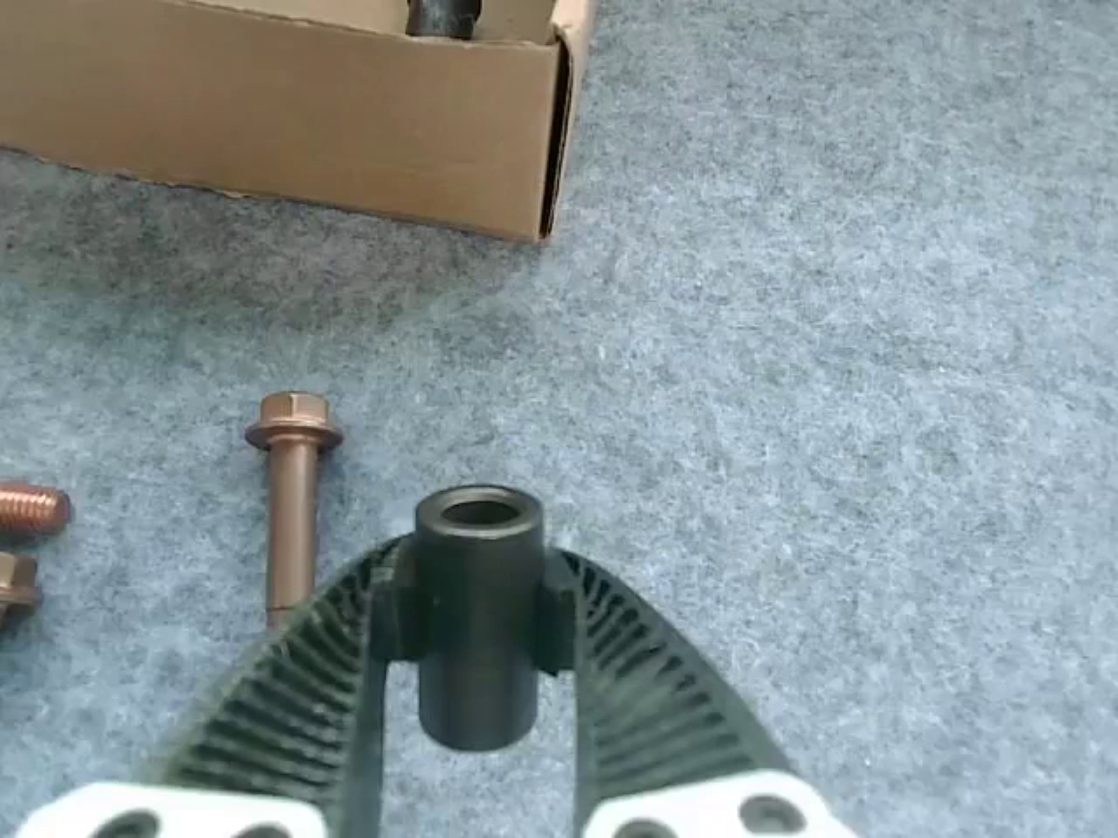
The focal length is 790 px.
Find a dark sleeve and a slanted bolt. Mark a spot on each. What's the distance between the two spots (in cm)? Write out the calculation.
Dark sleeve: at (476, 603), depth ≈ 11.1 cm
Slanted bolt: at (294, 498), depth ≈ 16.7 cm
Offset in the image plane ≈ 4.4 cm
Depth offset = 16.7 − 11.1 = 5.6 cm
Total distance = √(offset in the image plane² + depth offset²) = √(4.4² + 5.6²) = 7.1 cm
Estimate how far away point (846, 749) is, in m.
0.163
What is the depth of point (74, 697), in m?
0.157
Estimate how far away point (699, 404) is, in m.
0.191
